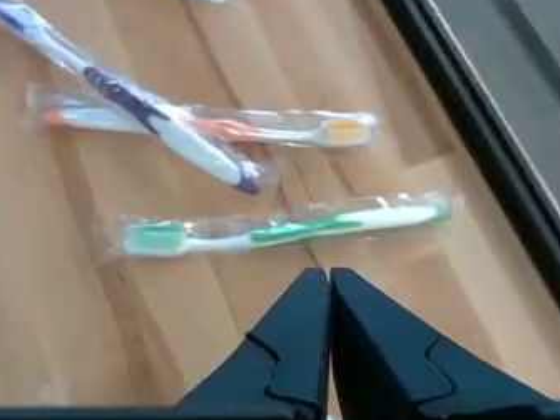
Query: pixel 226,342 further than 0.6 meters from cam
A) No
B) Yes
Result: A
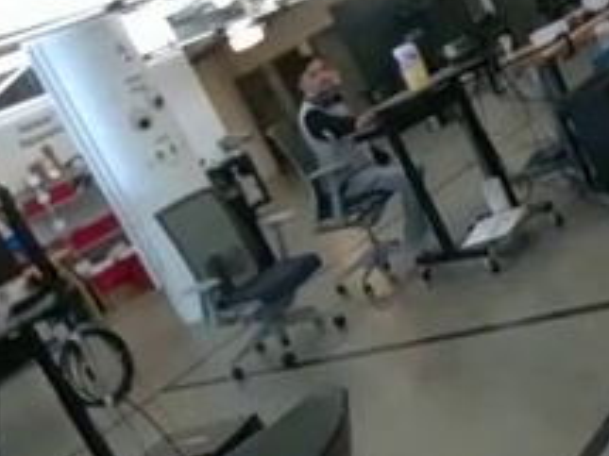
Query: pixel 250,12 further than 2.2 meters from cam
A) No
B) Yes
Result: B
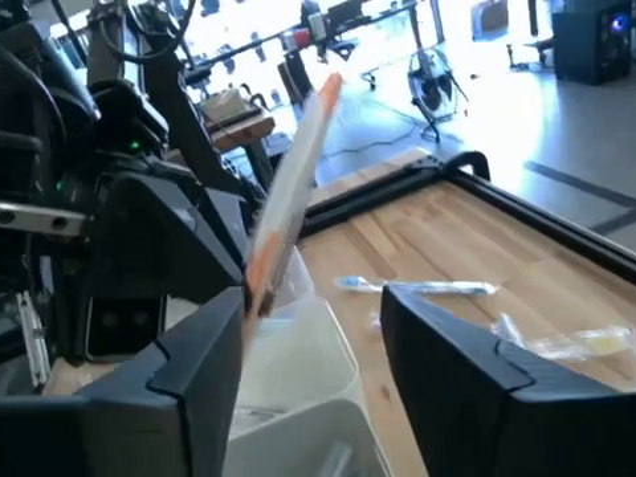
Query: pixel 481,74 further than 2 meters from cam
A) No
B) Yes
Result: B
